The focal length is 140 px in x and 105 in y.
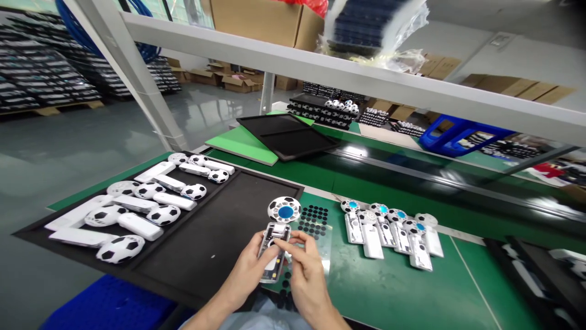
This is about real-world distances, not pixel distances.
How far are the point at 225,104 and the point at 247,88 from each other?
189.8cm

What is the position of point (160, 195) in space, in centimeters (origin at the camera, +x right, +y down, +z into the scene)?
(-38.8, 12.3, 40.3)

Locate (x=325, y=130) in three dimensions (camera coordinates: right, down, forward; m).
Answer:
(0.235, -0.361, 1.220)

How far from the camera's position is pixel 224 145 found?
67.8 cm

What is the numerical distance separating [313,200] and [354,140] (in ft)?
3.103

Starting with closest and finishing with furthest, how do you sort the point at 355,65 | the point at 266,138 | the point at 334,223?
the point at 355,65 → the point at 334,223 → the point at 266,138

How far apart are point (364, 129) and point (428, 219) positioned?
3.424 feet

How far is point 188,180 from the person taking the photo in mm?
504

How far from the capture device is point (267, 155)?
66.9 cm

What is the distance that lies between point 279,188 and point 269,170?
143mm

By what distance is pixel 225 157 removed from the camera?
26.76 inches

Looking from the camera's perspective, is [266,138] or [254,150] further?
[266,138]

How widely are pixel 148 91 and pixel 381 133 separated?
4.850ft

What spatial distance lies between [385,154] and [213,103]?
5.179 meters

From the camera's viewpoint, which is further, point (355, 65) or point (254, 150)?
point (254, 150)

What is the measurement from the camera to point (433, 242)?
1.544 feet

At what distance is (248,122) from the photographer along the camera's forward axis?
824mm

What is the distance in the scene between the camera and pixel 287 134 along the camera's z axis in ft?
2.622

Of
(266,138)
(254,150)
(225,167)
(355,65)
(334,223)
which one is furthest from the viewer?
(266,138)

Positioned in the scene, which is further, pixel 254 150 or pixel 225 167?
pixel 254 150

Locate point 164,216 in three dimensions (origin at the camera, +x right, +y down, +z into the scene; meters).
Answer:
(-0.334, 0.179, 0.357)

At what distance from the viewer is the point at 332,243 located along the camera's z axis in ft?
1.416

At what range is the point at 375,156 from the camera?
4.292ft
